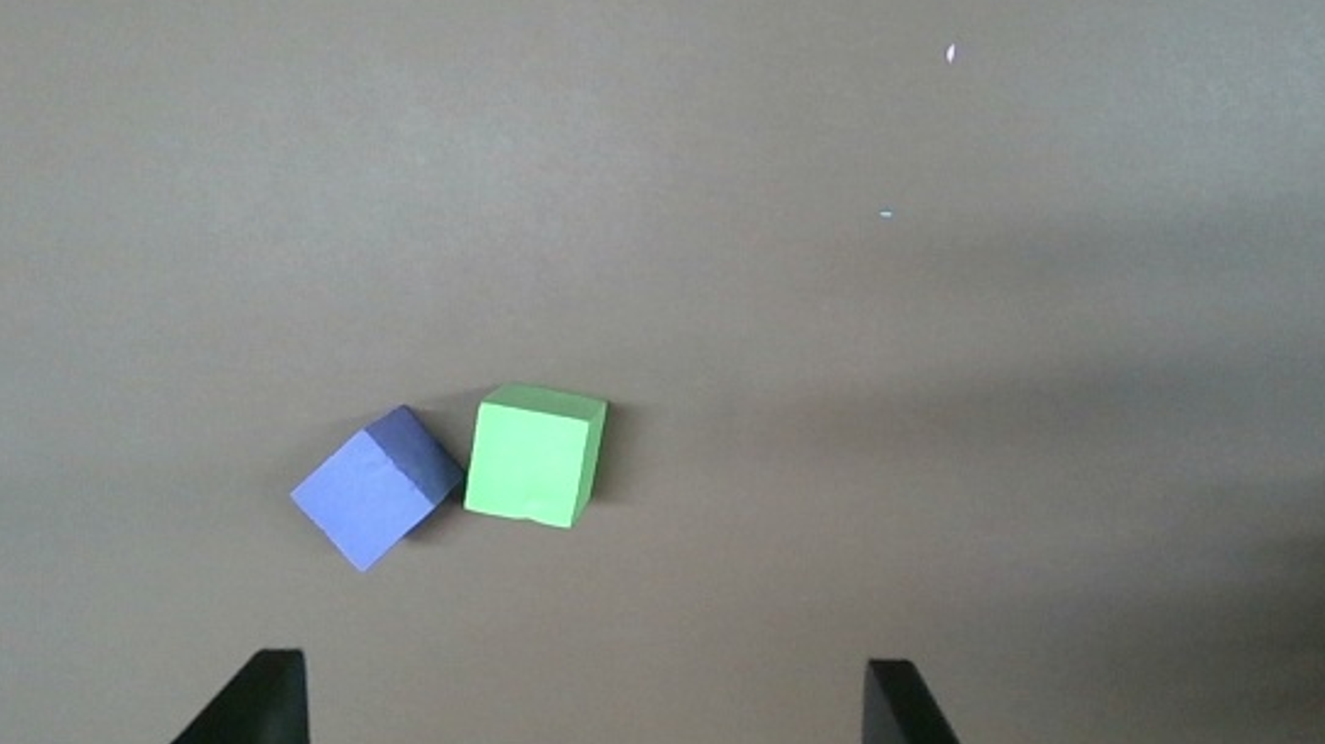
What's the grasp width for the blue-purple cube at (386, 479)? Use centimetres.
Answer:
My estimate is 5.7 cm.
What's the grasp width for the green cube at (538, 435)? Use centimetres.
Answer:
My estimate is 6.5 cm.
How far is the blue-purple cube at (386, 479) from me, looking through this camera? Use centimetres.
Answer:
That's 51.4 cm.
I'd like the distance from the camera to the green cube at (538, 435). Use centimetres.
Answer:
It's about 50.1 cm away.
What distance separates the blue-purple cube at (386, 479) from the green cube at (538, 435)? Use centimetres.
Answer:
~8.8 cm
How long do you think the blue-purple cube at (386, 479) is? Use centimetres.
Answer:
Best guess, 8.0 cm.
